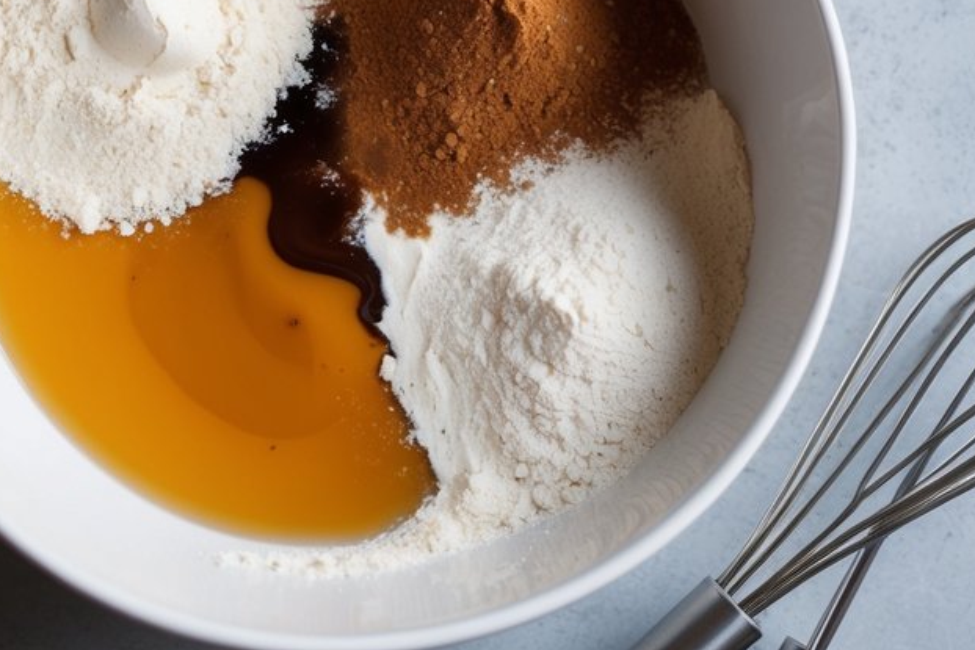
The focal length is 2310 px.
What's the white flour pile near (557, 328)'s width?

9 cm

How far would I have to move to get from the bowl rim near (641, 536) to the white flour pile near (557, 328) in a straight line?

5 cm

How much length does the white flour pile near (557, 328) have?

15 cm

